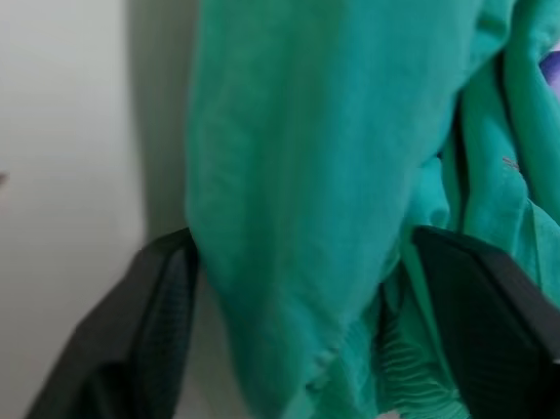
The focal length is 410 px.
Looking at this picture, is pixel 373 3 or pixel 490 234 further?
pixel 490 234

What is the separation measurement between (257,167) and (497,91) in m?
0.081

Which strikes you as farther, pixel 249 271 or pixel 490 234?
pixel 490 234

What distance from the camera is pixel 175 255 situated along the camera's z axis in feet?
0.251

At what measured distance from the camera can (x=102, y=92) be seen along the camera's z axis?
0.265ft

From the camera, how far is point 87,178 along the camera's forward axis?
0.270ft

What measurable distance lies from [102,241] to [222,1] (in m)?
0.055

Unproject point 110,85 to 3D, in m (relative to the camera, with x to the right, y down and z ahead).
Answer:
(-0.035, -0.026, 0.081)

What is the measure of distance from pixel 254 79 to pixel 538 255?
0.094 meters

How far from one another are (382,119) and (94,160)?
58 millimetres

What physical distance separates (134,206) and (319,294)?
4.5cm

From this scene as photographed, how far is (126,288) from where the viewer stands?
6.9cm

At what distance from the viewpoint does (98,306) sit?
6.6cm

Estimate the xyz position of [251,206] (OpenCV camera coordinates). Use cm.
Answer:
(-0.5, -0.1, 7.8)

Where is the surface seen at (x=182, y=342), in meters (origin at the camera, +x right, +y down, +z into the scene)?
(-0.018, 0.025, 0.074)

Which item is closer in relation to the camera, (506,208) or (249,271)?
(249,271)

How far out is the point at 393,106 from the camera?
0.239 feet

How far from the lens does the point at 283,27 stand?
0.069 metres

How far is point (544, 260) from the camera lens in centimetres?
11.3

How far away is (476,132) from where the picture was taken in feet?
0.373
